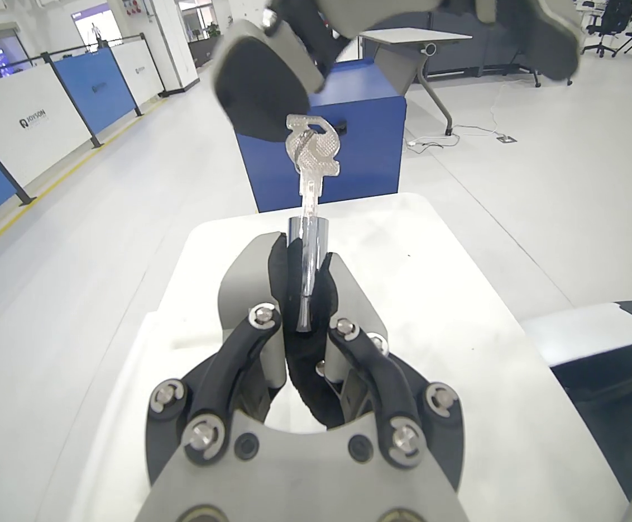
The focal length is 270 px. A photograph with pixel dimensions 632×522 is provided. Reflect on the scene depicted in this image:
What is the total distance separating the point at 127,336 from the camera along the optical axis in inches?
45.68

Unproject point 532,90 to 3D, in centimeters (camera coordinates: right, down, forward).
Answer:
(257.2, -200.8, 302.0)

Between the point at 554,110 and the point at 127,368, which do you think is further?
the point at 554,110

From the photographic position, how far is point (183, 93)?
4.688 m

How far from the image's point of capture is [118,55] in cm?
355.0

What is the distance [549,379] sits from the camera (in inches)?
13.17

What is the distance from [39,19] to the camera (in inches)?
127.81

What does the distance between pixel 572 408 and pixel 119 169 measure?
338.1 centimetres

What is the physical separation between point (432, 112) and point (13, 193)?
13.696 ft

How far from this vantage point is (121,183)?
229.7 cm

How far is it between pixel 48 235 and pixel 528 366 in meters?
2.767

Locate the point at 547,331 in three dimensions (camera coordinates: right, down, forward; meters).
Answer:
(0.547, 0.166, 0.623)

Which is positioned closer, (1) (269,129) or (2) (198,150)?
(1) (269,129)

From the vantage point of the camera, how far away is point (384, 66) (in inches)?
94.39

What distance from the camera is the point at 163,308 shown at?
18.91 inches

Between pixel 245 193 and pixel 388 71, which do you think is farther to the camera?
pixel 388 71

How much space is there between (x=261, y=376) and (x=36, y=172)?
3.790m
